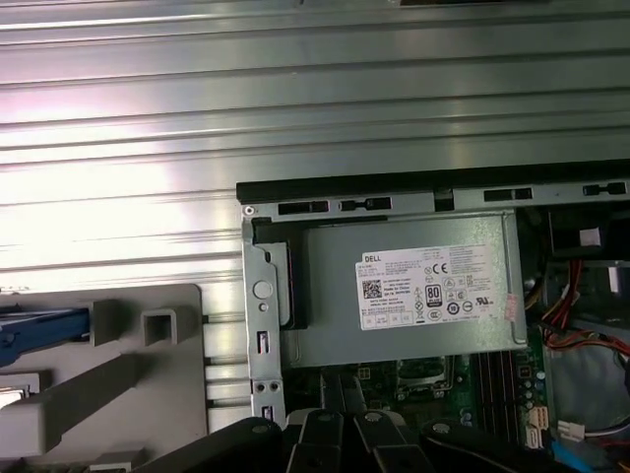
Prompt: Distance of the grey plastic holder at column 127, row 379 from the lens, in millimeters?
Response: 339

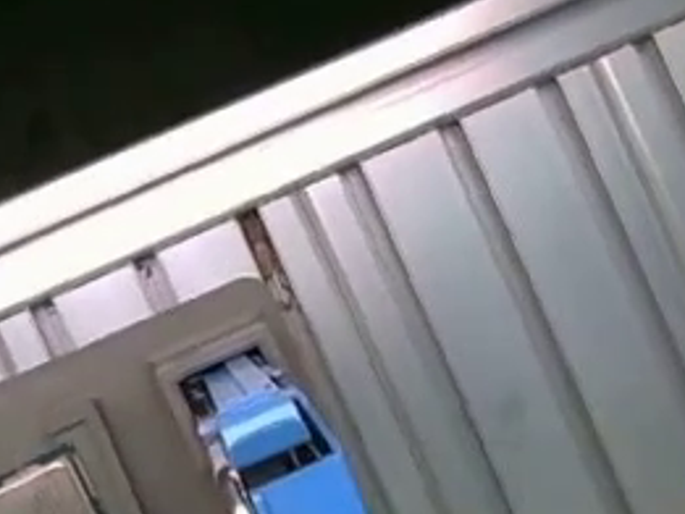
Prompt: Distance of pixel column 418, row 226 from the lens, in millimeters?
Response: 378

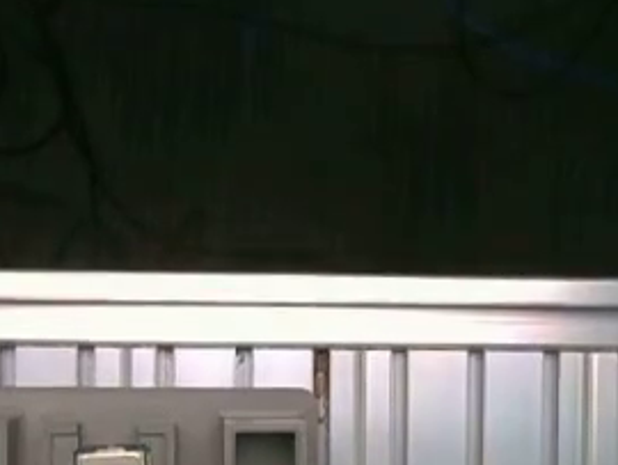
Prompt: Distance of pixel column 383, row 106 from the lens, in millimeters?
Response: 1328

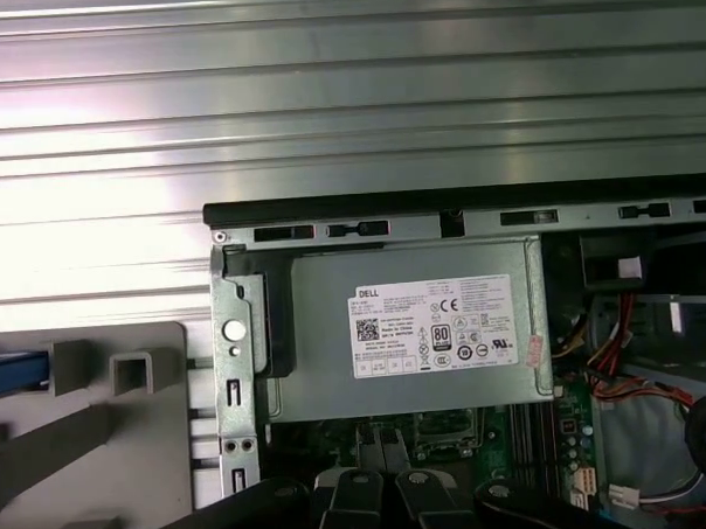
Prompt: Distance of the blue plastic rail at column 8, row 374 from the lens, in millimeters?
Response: 285

